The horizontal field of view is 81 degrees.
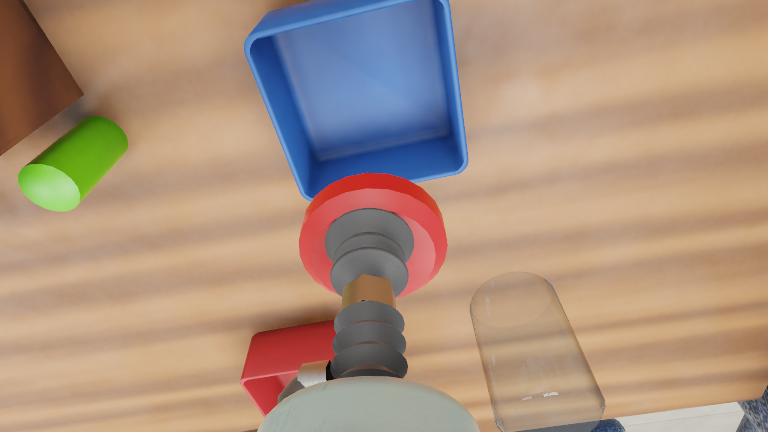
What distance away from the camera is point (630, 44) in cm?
23.9

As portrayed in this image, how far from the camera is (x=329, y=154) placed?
27.0cm

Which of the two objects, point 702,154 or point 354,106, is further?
point 702,154

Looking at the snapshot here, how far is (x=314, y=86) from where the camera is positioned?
0.806 ft

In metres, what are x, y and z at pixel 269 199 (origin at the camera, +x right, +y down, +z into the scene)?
(-0.075, -0.011, 0.293)

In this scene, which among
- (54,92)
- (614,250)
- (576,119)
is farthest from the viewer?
(614,250)

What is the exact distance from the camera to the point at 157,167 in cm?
27.7

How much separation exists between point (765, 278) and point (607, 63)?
0.794 ft

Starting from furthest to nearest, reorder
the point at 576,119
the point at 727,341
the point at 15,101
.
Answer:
the point at 727,341, the point at 576,119, the point at 15,101

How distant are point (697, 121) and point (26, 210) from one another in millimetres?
426

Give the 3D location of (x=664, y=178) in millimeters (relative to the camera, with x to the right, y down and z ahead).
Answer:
(182, -24, 291)

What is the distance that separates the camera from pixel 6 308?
348 mm

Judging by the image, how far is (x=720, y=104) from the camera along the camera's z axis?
26.1 centimetres

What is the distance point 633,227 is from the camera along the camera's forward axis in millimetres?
314

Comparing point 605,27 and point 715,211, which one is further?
point 715,211

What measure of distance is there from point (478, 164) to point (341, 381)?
0.754 ft

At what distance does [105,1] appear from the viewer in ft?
0.724

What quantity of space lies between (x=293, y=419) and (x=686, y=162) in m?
0.306

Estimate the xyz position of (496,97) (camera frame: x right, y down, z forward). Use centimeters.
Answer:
(6.4, -6.8, 25.5)

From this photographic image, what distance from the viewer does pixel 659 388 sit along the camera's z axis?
0.435 meters

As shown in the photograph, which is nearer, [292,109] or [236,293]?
[292,109]

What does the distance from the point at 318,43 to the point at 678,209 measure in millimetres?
261

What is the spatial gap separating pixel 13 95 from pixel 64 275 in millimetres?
172
